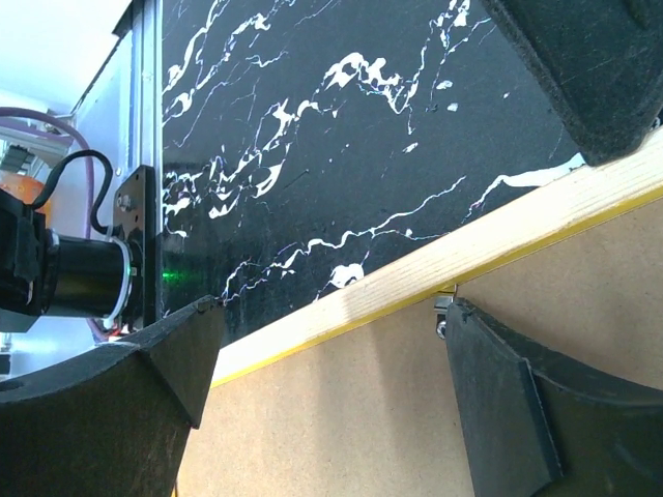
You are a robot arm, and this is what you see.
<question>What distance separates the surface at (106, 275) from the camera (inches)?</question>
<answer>I'd estimate 13.7 inches.</answer>
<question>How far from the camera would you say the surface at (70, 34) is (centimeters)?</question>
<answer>I'd say 51.3 centimeters.</answer>
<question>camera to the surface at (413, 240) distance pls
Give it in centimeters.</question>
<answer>18.2 centimeters.</answer>
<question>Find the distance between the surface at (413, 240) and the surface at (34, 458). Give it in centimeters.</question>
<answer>Around 14.4 centimeters, point to point.</answer>
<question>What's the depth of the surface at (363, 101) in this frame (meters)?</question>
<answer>Approximately 0.217 meters.</answer>
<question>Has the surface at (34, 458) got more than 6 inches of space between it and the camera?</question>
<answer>No.</answer>
